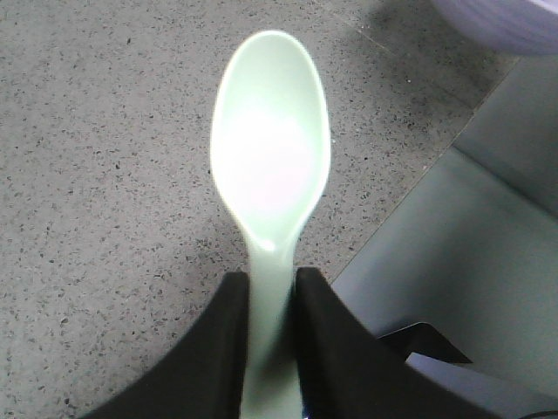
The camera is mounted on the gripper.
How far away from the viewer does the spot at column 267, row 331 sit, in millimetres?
109 millimetres

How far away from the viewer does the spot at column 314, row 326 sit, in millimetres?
90 millimetres

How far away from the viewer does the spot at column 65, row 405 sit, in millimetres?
231 millimetres

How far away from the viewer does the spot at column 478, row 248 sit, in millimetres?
1128 millimetres

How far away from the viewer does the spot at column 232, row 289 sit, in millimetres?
103 millimetres

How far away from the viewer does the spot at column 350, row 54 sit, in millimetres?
371 millimetres

